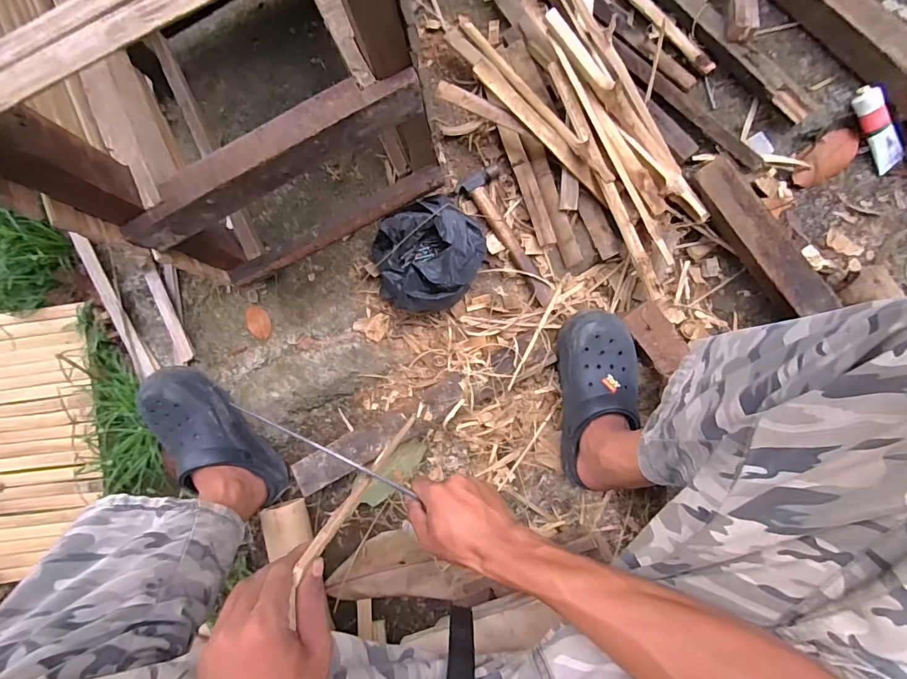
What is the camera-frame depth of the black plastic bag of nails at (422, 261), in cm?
69.5
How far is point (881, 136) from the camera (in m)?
0.681
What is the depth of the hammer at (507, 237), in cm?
71.7
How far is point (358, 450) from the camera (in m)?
0.708
